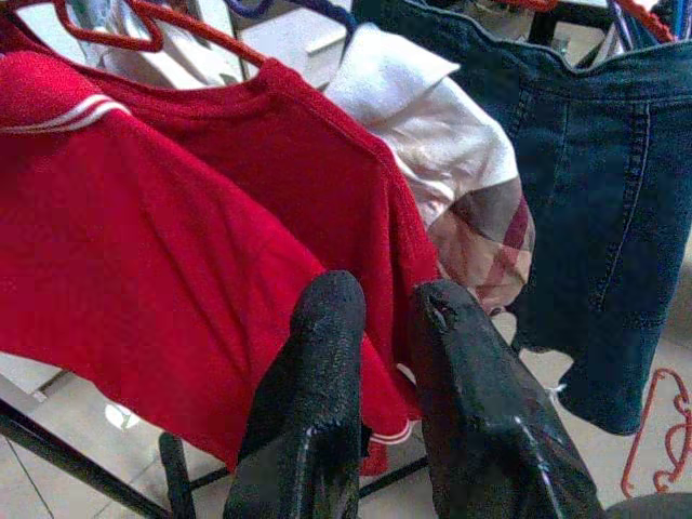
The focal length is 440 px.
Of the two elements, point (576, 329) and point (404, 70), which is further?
point (576, 329)

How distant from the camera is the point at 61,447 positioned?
471 millimetres

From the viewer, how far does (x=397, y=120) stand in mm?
255

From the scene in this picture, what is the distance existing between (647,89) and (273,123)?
0.252 m

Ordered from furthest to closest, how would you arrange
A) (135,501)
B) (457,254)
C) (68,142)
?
(135,501), (457,254), (68,142)

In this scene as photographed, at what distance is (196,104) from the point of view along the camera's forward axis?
226 mm

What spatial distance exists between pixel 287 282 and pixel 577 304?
303 millimetres

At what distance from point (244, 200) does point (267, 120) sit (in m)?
0.045

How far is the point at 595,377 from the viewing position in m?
0.426

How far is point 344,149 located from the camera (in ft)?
0.722

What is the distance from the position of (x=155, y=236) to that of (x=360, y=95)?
138 mm

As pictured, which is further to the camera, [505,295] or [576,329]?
[576,329]

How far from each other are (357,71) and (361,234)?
89mm

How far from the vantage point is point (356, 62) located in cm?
24.0

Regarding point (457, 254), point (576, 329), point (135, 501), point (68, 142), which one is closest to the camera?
point (68, 142)

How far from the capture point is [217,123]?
22.9 cm

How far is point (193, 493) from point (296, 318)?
2.795 ft

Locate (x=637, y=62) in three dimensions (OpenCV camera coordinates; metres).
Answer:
(0.191, -0.131, 0.292)

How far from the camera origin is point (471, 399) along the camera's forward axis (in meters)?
0.062

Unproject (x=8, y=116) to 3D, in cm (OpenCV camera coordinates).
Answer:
(-15.6, -6.5, 19.9)

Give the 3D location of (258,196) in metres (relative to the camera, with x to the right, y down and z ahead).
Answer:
(-0.052, -0.035, 0.248)

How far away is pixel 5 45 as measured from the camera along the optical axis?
261mm

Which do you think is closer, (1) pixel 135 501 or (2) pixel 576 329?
(2) pixel 576 329
